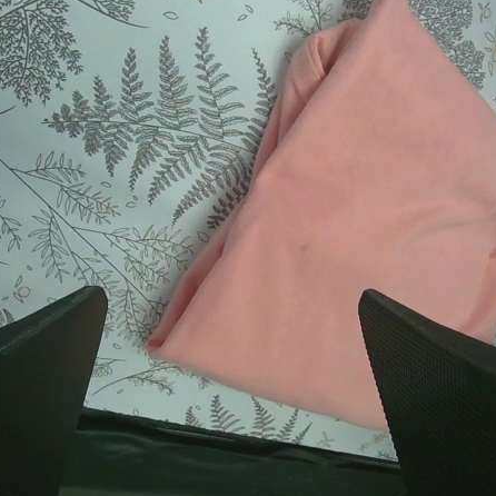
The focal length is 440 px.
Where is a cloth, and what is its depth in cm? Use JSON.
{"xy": [393, 187], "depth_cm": 25.1}
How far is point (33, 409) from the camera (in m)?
0.099
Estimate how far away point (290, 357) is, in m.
0.263
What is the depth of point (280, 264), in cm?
24.4
